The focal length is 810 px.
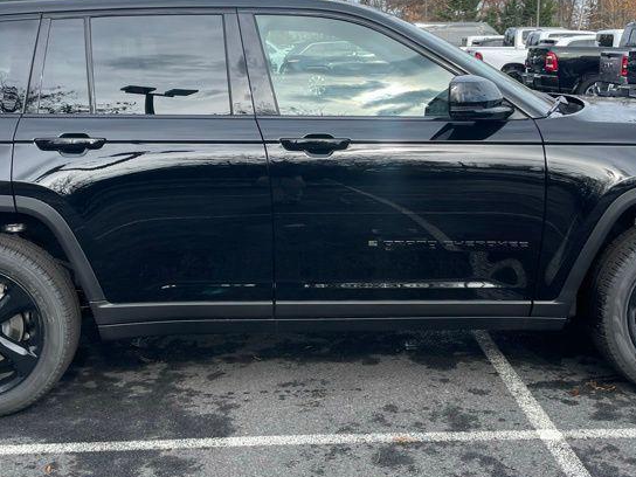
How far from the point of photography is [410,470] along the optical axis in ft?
10.7

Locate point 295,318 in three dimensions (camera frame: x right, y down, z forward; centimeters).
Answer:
(-10, 36, 370)

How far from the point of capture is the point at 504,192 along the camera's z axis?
141 inches

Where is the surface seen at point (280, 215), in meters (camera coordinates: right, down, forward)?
(-0.17, -0.10, 3.55)

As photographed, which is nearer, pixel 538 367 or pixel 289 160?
pixel 289 160

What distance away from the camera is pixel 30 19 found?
3.58 m

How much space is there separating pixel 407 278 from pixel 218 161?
992mm

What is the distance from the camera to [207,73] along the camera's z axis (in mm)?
3580

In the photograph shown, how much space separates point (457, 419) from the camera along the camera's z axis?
12.2 feet

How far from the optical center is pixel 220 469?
330 cm

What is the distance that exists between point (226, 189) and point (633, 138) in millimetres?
1812

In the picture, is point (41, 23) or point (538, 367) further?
point (538, 367)

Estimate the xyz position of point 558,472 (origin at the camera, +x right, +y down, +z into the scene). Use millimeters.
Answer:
(939, 914, 3257)

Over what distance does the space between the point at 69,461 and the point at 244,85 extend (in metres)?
1.75

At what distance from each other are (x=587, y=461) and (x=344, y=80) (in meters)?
1.89

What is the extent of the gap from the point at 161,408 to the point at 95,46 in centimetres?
170

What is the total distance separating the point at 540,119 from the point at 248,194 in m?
1.34

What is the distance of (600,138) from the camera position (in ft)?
11.8

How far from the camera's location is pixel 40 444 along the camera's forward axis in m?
3.51

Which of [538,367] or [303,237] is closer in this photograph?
[303,237]

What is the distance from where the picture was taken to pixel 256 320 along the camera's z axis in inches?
146
